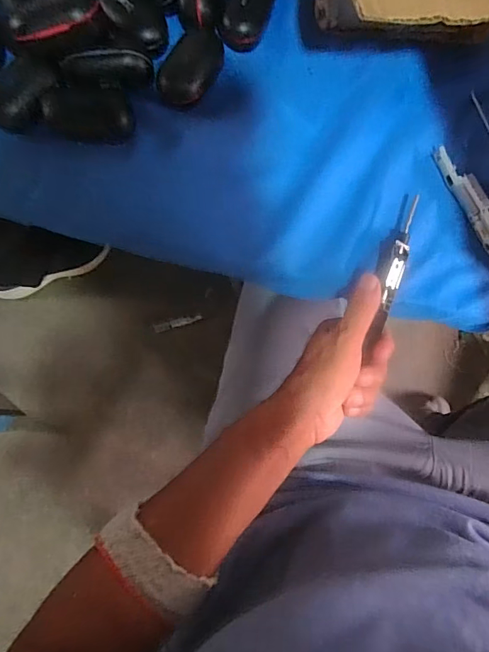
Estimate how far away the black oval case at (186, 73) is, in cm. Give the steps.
Opposite edges: (216, 34), (165, 103)
Actual span ≈ 6.9 cm
Apparent span = √((216 - 165)² + (103 - 34)²) = 86 px
Focal length ≈ 450 px
Distance = focal length · actual span / apparent span = 450 · 6.9 / 86 = 36.1 cm
